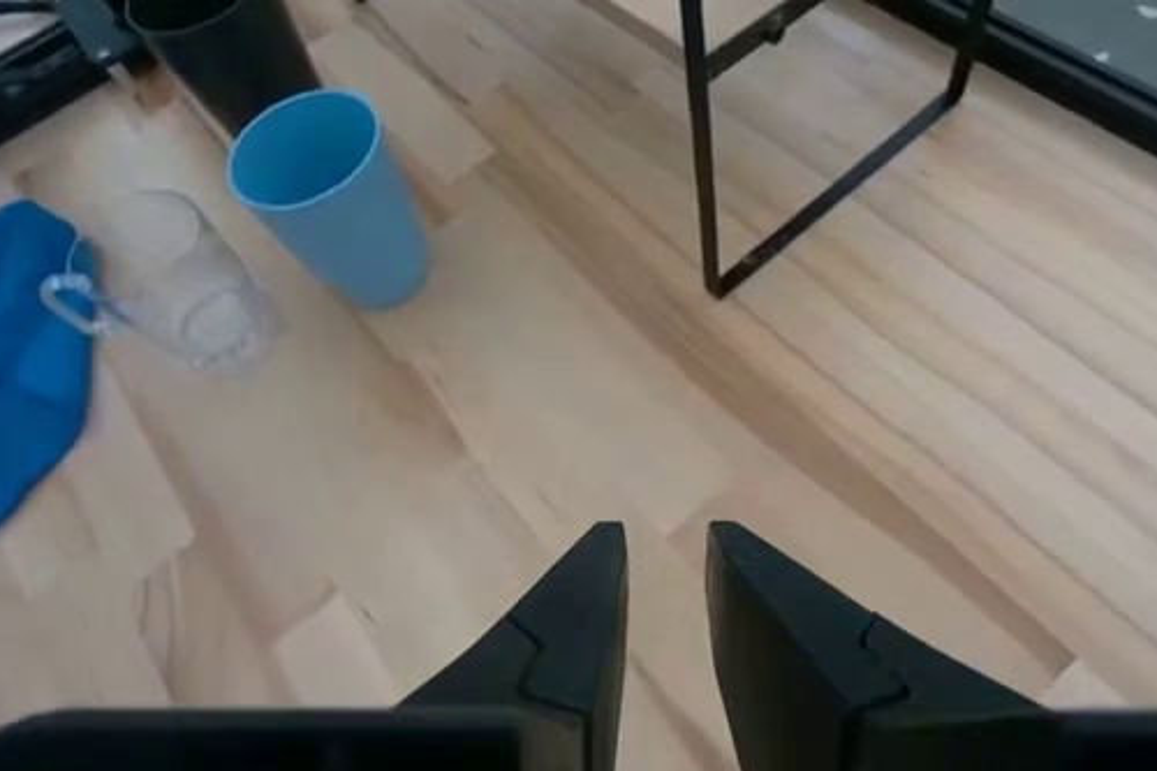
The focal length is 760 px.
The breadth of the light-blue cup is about 72 mm.
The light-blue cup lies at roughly 355 mm from the camera.
